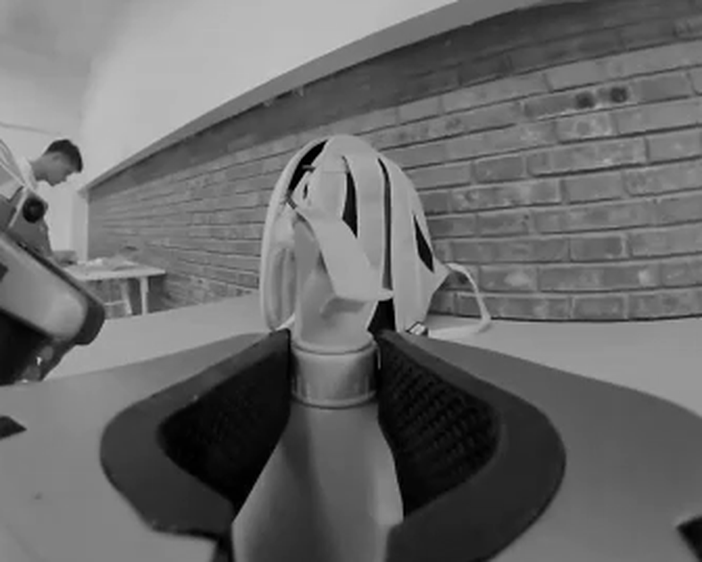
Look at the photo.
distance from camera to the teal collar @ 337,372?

0.11 m

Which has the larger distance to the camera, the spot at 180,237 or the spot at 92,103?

the spot at 92,103

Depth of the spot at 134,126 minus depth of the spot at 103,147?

-0.51 m

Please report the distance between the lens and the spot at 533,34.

0.50 m

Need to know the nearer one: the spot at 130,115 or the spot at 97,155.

the spot at 130,115

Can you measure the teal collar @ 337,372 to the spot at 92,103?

3.94 m

